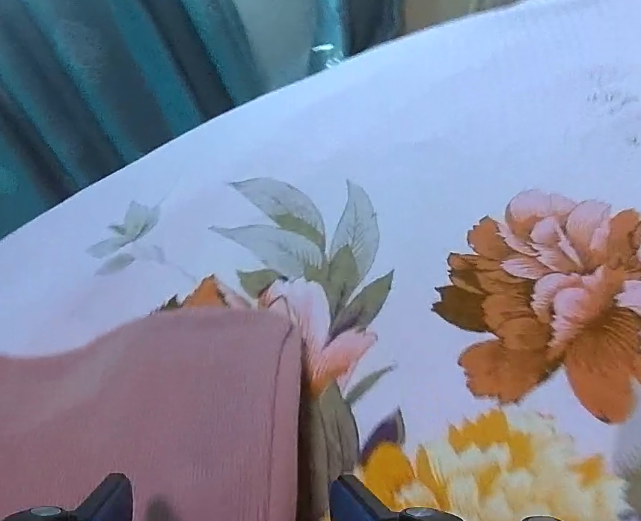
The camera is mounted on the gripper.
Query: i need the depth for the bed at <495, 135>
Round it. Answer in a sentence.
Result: The camera is 11 inches from the bed at <495, 135>.
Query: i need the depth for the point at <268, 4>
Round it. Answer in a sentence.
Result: The camera is 44 inches from the point at <268, 4>.
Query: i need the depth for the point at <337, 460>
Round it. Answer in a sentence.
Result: The camera is 7 inches from the point at <337, 460>.
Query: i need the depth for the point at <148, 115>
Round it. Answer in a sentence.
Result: The camera is 46 inches from the point at <148, 115>.
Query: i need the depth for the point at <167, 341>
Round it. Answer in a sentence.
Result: The camera is 8 inches from the point at <167, 341>.
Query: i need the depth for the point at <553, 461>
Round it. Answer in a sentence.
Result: The camera is 6 inches from the point at <553, 461>.
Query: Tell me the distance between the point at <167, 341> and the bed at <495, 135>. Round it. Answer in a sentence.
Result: I get 8 inches.
